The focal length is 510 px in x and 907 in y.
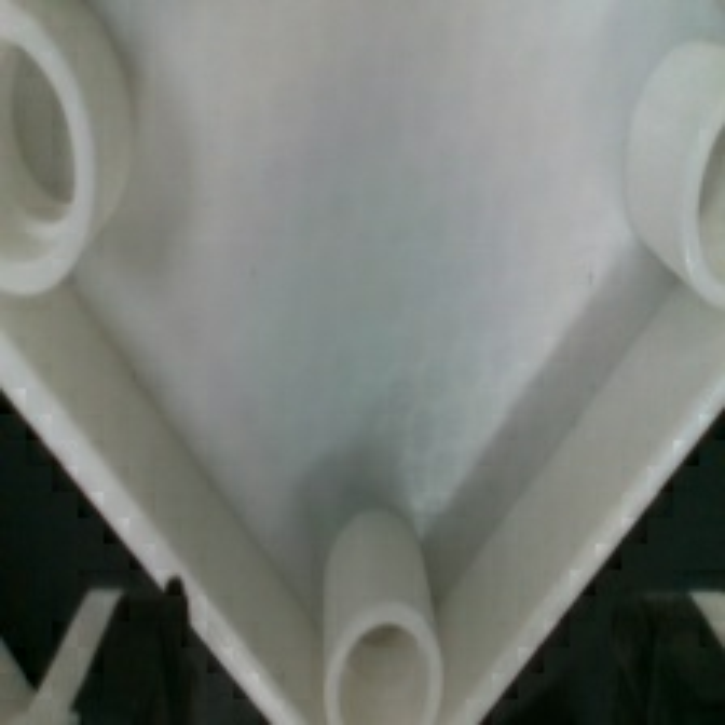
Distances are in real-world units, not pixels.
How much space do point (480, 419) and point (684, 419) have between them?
0.051 meters

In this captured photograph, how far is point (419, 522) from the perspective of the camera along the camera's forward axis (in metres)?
0.161

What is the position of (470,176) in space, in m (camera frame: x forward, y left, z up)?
(0.134, -0.027, 0.027)

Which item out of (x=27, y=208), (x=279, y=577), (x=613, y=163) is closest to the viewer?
(x=27, y=208)

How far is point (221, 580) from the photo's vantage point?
13.3 cm

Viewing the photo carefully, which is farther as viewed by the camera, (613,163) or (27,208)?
(613,163)

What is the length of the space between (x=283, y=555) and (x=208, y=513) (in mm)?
26

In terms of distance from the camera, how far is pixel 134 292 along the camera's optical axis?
13.2cm

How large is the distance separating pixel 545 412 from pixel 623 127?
1.91 inches

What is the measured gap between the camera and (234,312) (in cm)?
13.6

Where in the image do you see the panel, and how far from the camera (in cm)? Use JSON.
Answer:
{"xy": [373, 309], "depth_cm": 14.0}

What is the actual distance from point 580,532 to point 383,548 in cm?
5.4

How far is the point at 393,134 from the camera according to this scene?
0.427 feet

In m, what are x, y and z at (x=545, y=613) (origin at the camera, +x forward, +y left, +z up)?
(0.139, -0.048, -0.039)

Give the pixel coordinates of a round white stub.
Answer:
(380,623)

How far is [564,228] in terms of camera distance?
5.50 inches

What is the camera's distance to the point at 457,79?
0.423 ft

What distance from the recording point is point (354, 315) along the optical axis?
0.140m

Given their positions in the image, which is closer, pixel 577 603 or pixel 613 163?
pixel 613 163
